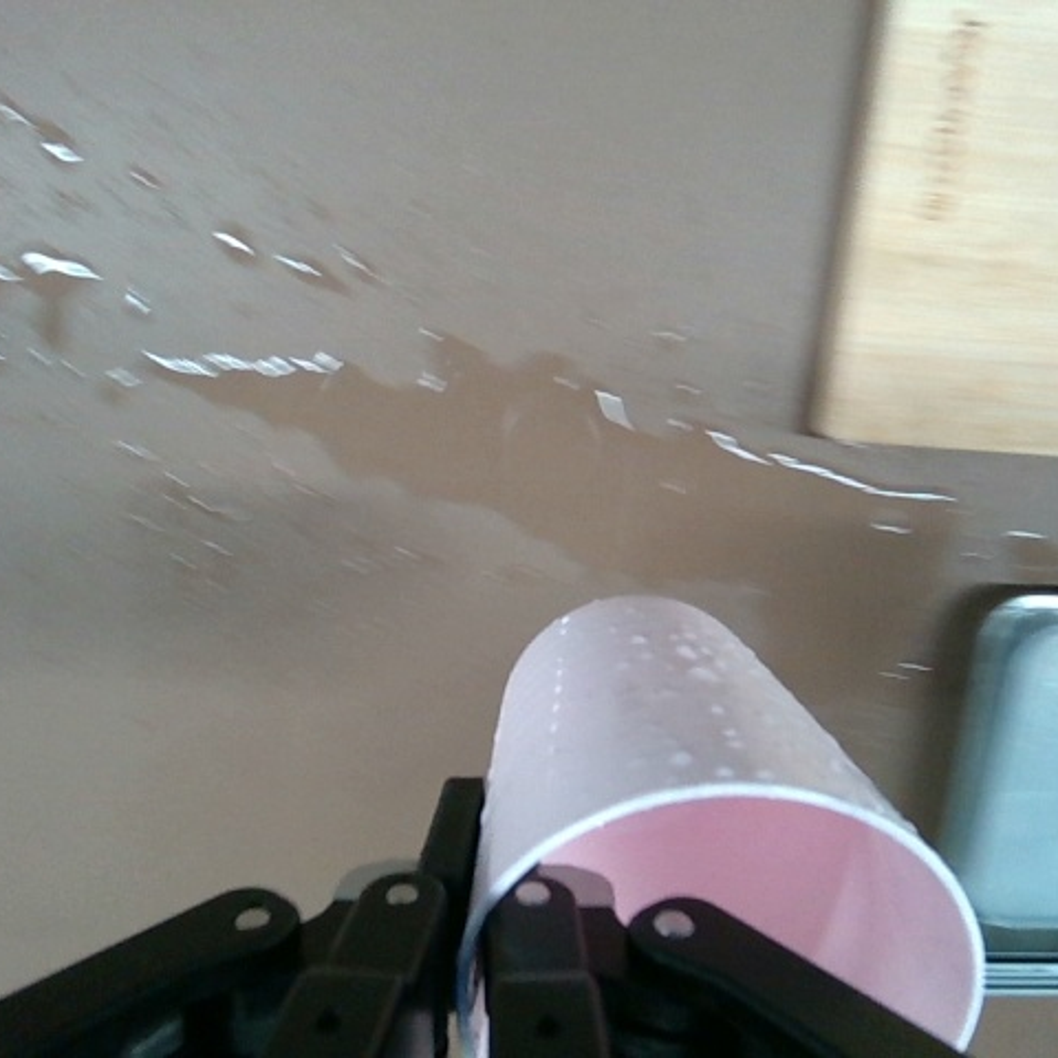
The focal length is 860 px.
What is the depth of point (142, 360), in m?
0.33
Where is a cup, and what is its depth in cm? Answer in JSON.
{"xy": [660, 765], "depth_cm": 11.6}
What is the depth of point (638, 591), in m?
0.37
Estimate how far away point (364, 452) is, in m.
0.35
